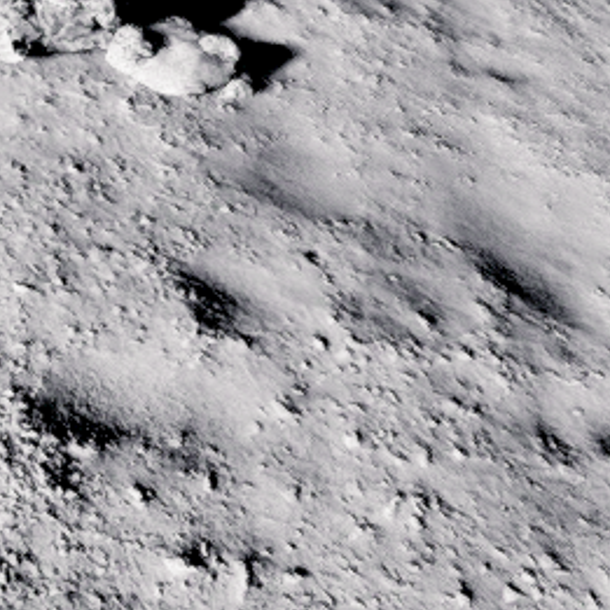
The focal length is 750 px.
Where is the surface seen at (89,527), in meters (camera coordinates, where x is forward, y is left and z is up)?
(3.08, 0.91, -0.96)

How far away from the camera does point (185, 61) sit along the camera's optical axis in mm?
5822

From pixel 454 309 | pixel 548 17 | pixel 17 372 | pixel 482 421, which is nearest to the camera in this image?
pixel 17 372

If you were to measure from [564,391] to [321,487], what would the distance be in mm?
1606

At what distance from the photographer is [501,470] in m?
3.63

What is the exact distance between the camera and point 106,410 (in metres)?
3.52

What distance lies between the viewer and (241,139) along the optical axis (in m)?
5.47

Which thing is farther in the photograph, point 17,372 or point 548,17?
point 548,17

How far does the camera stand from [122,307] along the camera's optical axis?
4030 mm

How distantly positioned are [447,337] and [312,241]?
41.6 inches

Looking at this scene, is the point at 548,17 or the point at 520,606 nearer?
the point at 520,606

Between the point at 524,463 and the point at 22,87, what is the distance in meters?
4.17

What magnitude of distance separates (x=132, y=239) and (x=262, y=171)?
1163 mm

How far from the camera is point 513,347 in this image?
14.2 ft

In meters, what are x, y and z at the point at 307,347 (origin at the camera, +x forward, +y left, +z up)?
(4.04, -0.01, -0.26)

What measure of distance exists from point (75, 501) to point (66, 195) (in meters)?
2.14

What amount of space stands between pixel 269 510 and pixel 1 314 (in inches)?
68.8

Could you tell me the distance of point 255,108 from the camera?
5.81 metres

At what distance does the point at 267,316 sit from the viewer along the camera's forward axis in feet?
13.7

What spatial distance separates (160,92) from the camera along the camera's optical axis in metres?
5.73

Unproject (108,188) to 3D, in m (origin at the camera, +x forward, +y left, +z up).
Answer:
(4.78, 1.20, 0.67)

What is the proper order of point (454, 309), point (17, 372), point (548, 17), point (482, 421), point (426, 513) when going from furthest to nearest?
1. point (548, 17)
2. point (454, 309)
3. point (482, 421)
4. point (17, 372)
5. point (426, 513)

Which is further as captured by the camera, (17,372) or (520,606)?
(17,372)
